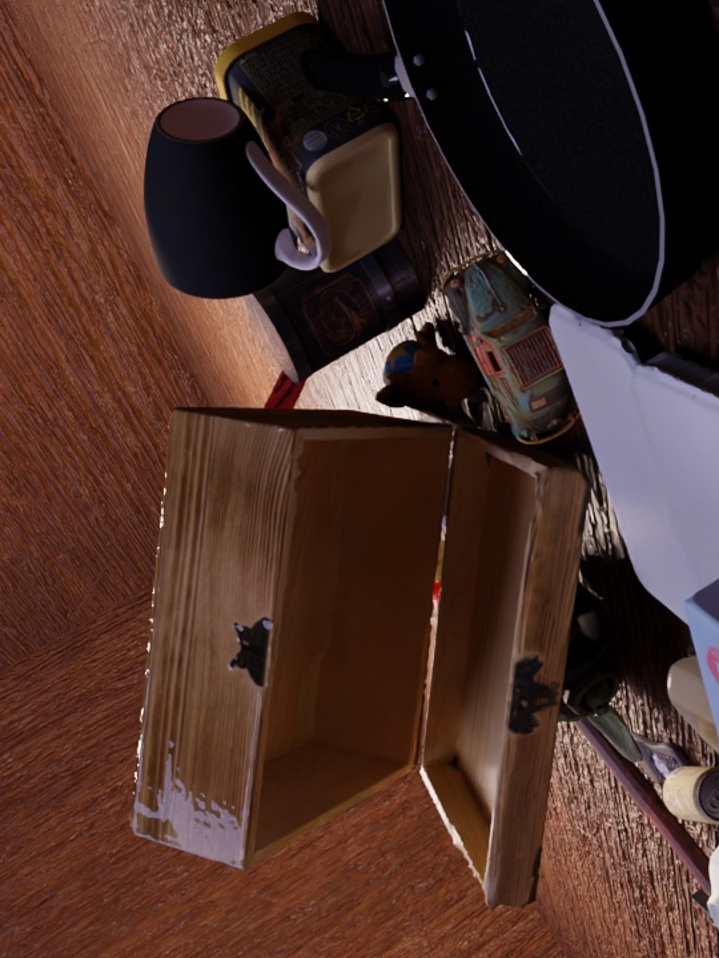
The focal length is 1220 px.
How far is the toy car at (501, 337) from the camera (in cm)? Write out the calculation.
Edges: (473, 260), (559, 435)
Actual span ≈ 10.8 cm
Apparent span = sqrt((559 - 473)^2 + (435 - 260)^2) = 195 px
Depth = focal length * actual span / apparent span = 1220 * 10.8 / 195 = 67.6 cm
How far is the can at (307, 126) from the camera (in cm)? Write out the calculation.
Edges: (261, 27), (388, 242)
Actual span ≈ 16.0 cm
Apparent span = sqrt((388 - 261)^2 + (242 - 27)^2) = 250 px
Depth = focal length * actual span / apparent span = 1220 * 16.0 / 250 = 78.1 cm
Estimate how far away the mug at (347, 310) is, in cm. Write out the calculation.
Edges: (269, 345), (411, 260)
Actual span ≈ 11.9 cm
Apparent span = sqrt((411 - 269)^2 + (345 - 260)^2) = 165 px
Depth = focal length * actual span / apparent span = 1220 * 11.9 / 165 = 88.0 cm
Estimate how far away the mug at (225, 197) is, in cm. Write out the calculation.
Edges: (219, 98), (219, 300)
Actual span ≈ 12.2 cm
Apparent span = 300 - 98 = 202 px
Depth = focal length * actual span / apparent span = 1220 * 12.2 / 202 = 73.7 cm
